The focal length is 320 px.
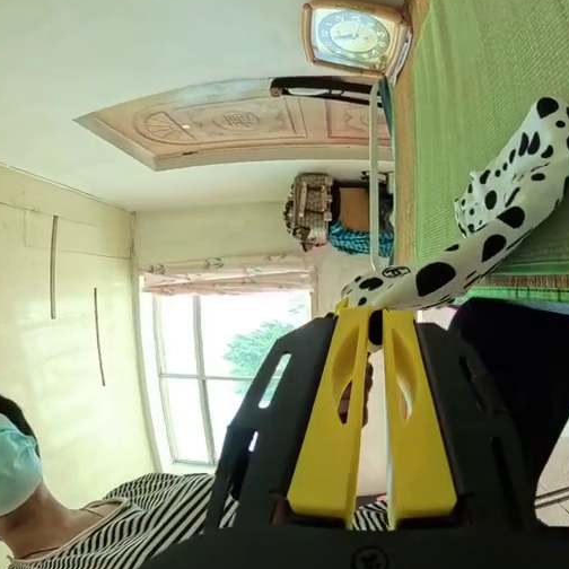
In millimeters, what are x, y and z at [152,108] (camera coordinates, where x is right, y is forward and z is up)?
(-793, 1642, 982)

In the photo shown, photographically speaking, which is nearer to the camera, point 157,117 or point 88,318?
point 157,117

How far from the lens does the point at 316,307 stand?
3.201 m

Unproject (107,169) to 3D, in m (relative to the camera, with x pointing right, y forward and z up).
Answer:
(-1.436, 2.322, 0.903)

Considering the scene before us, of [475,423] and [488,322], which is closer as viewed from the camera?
[475,423]

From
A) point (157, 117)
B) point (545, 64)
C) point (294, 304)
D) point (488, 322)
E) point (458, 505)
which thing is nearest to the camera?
point (458, 505)

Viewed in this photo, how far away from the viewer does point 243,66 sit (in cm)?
124.8

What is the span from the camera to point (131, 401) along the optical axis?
341.4 cm

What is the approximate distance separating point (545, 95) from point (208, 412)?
13.307 feet

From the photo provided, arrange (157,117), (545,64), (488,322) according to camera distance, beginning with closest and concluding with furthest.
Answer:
(545,64) < (488,322) < (157,117)

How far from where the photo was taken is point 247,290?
10.613ft

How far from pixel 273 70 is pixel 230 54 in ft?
0.686

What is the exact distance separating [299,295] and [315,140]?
1.624 metres

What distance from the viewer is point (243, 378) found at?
356.3cm

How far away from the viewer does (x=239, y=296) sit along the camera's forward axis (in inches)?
135.77

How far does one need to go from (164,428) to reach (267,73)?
3.972 metres

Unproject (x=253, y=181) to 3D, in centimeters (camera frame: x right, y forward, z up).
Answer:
(-29.0, 270.6, 87.9)

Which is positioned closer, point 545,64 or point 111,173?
point 545,64

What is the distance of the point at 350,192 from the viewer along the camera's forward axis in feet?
8.214

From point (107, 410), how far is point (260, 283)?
2095 millimetres

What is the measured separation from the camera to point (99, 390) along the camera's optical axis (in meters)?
2.937

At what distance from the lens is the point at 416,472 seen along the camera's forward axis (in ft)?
0.186

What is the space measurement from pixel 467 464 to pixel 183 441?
446.5 centimetres
